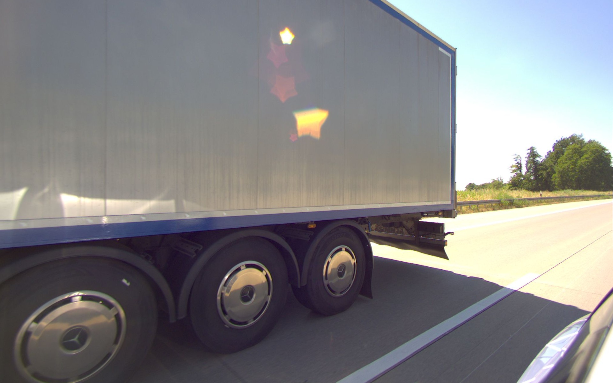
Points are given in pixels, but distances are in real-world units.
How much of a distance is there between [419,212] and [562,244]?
19.1ft

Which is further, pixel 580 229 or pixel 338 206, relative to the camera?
pixel 580 229

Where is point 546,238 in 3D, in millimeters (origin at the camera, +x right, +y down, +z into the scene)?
(7202, 1446, 9353)

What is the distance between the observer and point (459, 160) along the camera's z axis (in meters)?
5.49

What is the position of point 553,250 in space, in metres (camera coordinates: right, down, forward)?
(6.01, 1.43, 7.60)

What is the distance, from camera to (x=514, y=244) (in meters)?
8.32

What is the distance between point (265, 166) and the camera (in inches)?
126

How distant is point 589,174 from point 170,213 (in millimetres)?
102855

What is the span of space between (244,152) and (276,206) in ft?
1.93

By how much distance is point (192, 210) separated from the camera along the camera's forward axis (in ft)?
7.86

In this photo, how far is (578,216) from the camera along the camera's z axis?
1658 cm

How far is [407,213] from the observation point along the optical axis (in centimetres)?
529

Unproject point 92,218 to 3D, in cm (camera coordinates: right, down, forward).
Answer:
(-134, 19, 202)

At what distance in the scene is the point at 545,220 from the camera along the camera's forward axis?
14.9 meters

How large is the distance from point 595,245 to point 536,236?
1.48 m

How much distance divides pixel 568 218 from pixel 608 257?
1117 centimetres

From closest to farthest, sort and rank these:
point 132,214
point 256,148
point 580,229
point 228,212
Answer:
point 132,214 → point 228,212 → point 256,148 → point 580,229

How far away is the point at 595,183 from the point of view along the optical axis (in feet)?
251

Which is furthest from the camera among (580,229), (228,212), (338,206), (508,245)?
(580,229)

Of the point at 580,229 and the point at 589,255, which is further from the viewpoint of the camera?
the point at 580,229

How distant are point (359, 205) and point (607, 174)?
102 metres

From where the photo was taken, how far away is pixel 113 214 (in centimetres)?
209
